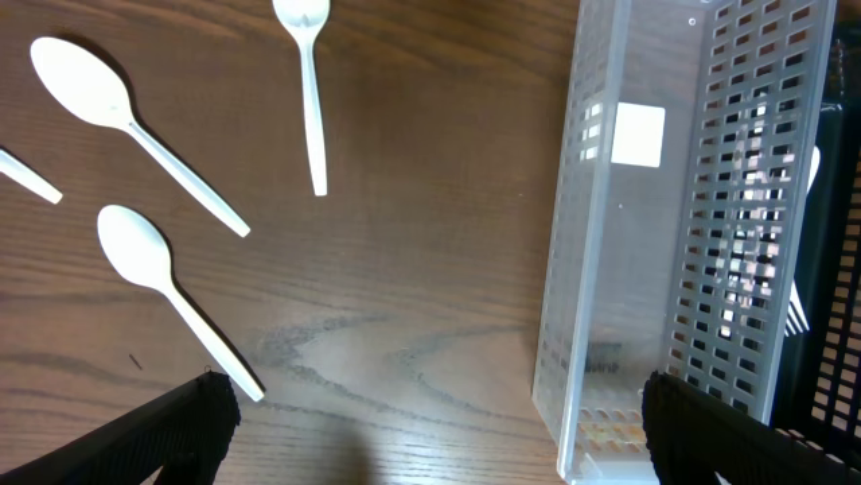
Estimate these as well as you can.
<question>what in-plane offset gets the end effector aligned with the white plastic spoon located at [300, 24] in the wrist cam view
A: 91 millimetres to the left, 75 millimetres down
B: 91 millimetres to the right, 75 millimetres down
C: 91 millimetres to the left, 75 millimetres up
D: 91 millimetres to the right, 75 millimetres up</question>
<answer>C</answer>
<question>What lateral offset do the fingertips have to make up to be aligned with the slim white handle located at [180, 173]?
A: 172 millimetres to the left
B: 172 millimetres to the right</question>
<answer>A</answer>
<question>What's the forward offset of the slim white handle located at [180, 173] from the fingertips along the tool axis?
A: 122 millimetres
B: 68 millimetres
C: 385 millimetres
D: 216 millimetres</question>
<answer>D</answer>
<question>Ignoring left-right and up-down, how far ahead of the fingers along the approach axis is the white plastic spoon located at [300, 24]?
A: 127 millimetres
B: 260 millimetres</question>
<answer>B</answer>
